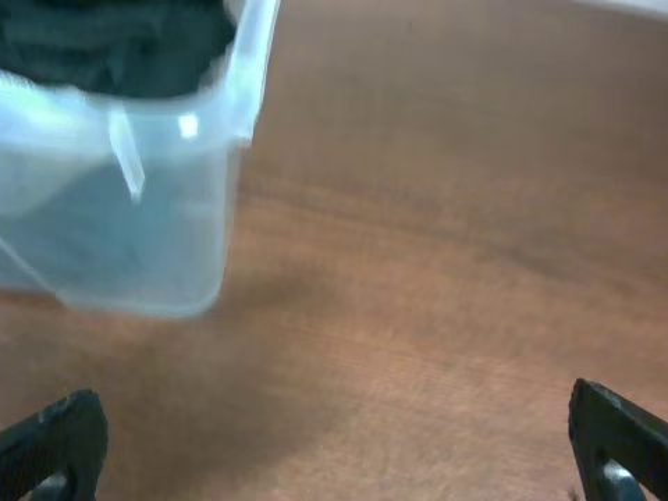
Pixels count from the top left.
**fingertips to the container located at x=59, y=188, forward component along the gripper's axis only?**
~6.3 centimeters

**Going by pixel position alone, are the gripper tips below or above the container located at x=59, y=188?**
Below

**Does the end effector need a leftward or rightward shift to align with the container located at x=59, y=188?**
Left

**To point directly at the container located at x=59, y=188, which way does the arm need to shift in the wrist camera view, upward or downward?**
Up

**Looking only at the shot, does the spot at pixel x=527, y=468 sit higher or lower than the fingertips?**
Lower

